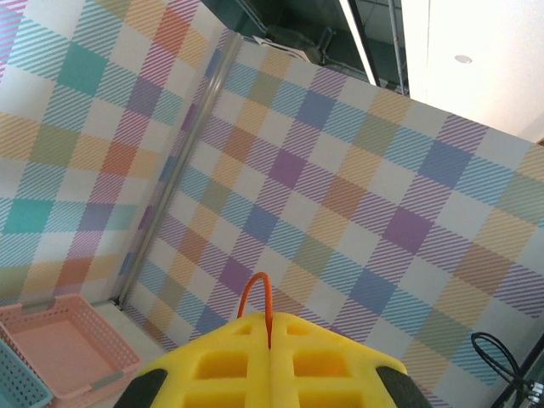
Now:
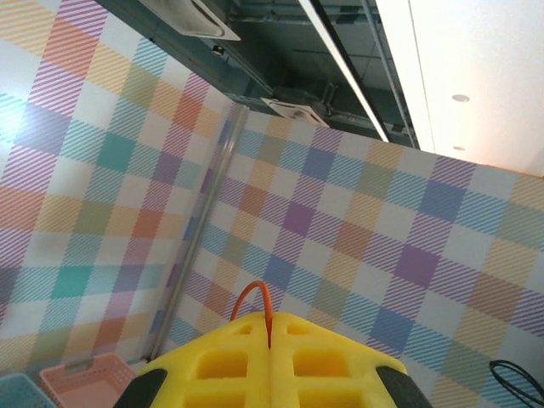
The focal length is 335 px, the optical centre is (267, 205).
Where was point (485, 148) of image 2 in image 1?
[477, 116]
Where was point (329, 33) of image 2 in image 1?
out of view
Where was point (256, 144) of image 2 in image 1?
[247, 81]
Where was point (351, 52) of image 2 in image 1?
out of view
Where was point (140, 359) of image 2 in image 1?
[107, 301]
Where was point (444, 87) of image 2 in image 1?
[448, 45]
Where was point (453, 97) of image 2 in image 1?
[456, 57]
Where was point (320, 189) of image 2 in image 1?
[315, 138]
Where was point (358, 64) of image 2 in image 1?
[362, 9]
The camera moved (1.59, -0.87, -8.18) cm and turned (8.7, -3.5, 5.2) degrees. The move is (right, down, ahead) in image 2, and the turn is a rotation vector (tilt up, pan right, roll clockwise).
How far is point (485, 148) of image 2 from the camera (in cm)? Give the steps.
Same point in image 1: (477, 116)
Lens distortion: small
Corrected for the turn = (477, 116) rotated by (-8.7, 3.5, -5.2) degrees = (492, 147)
Parallax in x = 492 - 485 = 7 px, too small to triangulate
Depth by eye ~ 353.9 cm
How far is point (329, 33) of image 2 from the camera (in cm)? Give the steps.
Same point in image 1: out of view, so can't triangulate
Depth by eye ~ 263.6 cm
